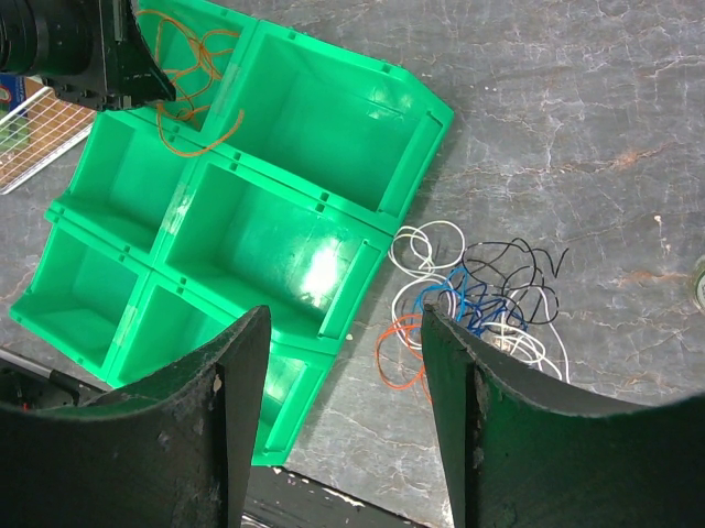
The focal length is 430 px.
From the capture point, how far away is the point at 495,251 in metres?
0.390

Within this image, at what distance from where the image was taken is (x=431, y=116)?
365mm

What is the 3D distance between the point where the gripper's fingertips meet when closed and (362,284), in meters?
0.236

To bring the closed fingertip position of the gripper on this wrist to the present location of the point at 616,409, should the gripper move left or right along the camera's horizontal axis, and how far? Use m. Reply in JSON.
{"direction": "right", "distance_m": 0.042}

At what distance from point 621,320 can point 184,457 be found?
38.8 centimetres

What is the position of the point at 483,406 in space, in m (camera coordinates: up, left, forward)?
(-0.028, -0.026, 0.083)

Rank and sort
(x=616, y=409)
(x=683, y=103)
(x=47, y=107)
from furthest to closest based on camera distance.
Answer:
1. (x=47, y=107)
2. (x=683, y=103)
3. (x=616, y=409)

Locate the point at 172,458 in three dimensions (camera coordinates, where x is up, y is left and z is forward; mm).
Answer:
(-30, 28, 67)

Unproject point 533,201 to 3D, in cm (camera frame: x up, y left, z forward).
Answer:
(5.6, -16.3, 38.2)

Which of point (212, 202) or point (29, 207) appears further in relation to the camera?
point (29, 207)

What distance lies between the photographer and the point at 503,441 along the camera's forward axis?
0.072 metres

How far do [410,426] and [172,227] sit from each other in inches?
11.31

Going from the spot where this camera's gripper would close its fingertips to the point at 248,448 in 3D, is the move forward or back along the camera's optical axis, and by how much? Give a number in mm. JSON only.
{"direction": "back", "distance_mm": 33}

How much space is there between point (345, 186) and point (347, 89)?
0.305 feet

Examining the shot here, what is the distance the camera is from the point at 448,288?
39.9 centimetres

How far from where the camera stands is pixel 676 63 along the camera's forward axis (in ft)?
1.164

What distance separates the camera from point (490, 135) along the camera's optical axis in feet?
1.288

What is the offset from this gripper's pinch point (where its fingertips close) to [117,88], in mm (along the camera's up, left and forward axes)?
(146, 166, 158)

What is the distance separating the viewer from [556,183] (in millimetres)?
377

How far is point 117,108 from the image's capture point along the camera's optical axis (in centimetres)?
31.8

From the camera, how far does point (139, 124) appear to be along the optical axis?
403mm

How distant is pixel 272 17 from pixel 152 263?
284 millimetres

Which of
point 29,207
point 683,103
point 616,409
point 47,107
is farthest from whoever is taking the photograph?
point 29,207

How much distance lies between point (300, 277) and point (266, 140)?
0.146 metres

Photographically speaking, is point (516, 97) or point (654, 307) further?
point (516, 97)

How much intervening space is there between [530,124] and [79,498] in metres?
0.415

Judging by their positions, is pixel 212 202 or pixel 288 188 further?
pixel 212 202
